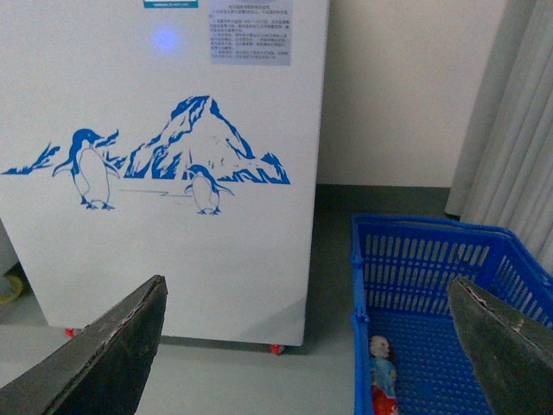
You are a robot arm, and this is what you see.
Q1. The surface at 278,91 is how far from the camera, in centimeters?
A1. 44.7 cm

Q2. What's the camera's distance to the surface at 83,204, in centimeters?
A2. 54.4 cm

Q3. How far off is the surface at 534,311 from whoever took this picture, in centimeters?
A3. 61.6 cm

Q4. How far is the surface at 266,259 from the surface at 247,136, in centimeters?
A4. 21.4 cm

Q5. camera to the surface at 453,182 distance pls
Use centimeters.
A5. 102.7 cm

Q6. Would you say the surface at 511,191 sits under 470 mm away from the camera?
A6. nope

